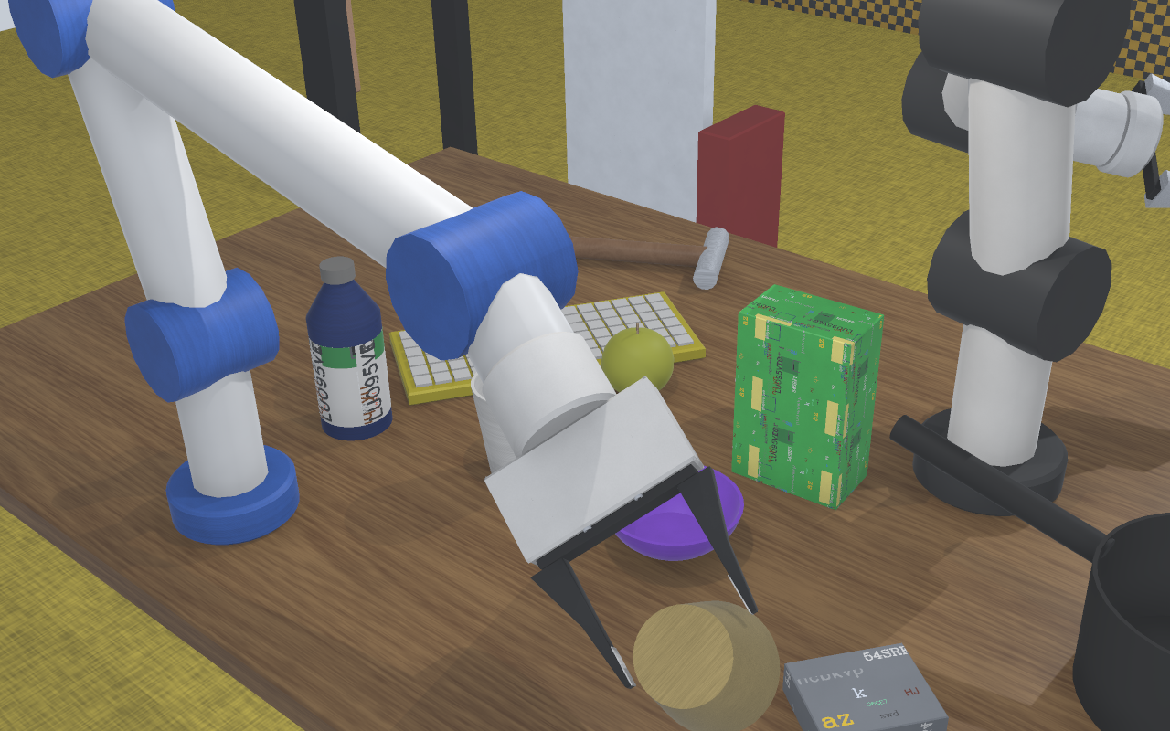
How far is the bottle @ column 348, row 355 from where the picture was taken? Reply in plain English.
It's about 45.2 in away.
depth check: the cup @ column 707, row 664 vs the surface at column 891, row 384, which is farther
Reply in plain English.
That would be the surface at column 891, row 384.
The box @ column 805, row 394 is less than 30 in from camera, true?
No
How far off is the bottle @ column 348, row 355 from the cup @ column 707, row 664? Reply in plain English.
Around 23.0 in, point to point.
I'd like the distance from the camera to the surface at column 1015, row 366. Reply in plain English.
About 40.4 in.
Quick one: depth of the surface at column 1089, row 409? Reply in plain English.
I'd say 47.7 in.
